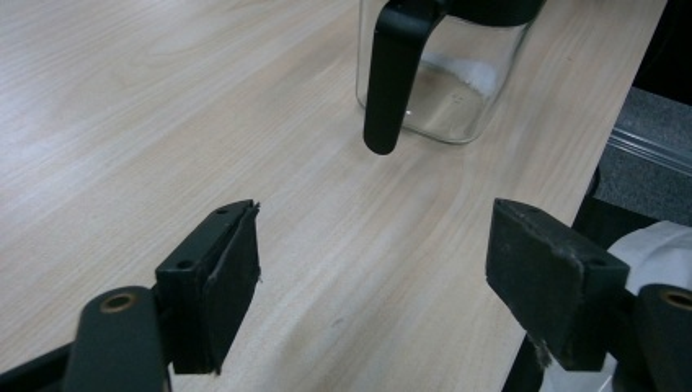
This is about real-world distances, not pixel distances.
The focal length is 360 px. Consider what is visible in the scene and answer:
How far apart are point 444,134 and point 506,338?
0.324ft

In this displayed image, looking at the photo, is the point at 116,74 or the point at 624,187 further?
the point at 624,187

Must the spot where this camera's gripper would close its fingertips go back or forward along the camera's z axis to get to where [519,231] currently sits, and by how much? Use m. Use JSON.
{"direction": "back", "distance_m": 0.030}

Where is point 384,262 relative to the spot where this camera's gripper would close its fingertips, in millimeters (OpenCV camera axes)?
(7, 20, 37)

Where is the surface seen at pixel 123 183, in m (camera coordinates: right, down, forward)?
(-0.109, -0.006, 0.171)

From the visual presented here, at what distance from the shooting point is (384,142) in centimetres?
15.6

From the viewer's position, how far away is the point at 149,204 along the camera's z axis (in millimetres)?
165

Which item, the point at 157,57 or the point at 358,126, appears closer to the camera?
the point at 358,126

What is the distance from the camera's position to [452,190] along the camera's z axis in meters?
0.172

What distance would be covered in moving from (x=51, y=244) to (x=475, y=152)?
0.204 metres

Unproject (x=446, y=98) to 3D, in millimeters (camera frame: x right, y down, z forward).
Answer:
(46, -45, 163)

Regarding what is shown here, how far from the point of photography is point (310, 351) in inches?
5.12

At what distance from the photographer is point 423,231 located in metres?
0.160

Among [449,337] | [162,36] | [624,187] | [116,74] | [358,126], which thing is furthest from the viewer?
[624,187]

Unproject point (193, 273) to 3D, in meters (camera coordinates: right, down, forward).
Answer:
(-0.028, 0.014, 0.064)

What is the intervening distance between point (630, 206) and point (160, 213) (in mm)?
1112

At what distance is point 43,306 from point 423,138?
18.5 centimetres

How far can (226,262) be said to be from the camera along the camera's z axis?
76 millimetres

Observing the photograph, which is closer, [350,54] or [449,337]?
[449,337]

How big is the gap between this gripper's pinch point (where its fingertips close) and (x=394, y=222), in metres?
0.050

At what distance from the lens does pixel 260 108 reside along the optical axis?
0.203 meters

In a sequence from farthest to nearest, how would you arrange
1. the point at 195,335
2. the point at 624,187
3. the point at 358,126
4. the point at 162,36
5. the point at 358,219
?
the point at 624,187
the point at 162,36
the point at 358,126
the point at 358,219
the point at 195,335

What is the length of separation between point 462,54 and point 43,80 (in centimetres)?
24.2

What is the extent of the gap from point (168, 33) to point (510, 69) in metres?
0.224

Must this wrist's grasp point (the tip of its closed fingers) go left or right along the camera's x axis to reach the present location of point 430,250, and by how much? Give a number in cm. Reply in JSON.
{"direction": "right", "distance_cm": 2.7}

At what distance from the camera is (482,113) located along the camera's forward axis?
0.559ft

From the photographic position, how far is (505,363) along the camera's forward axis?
0.129m
